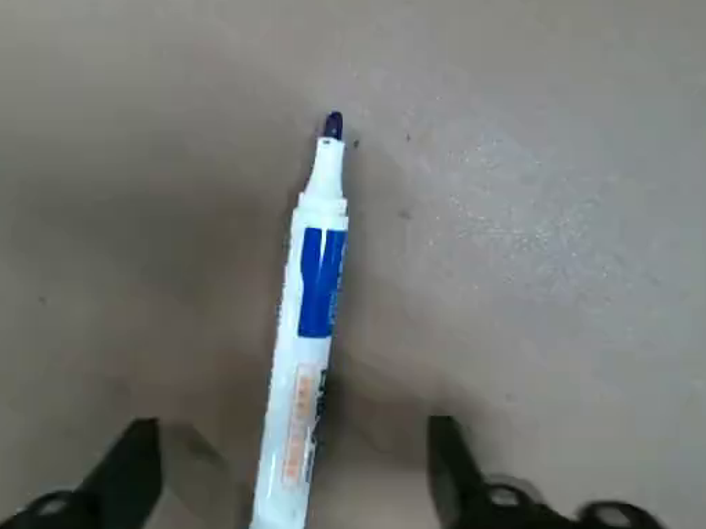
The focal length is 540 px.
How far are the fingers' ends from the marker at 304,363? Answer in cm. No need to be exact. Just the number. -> 3
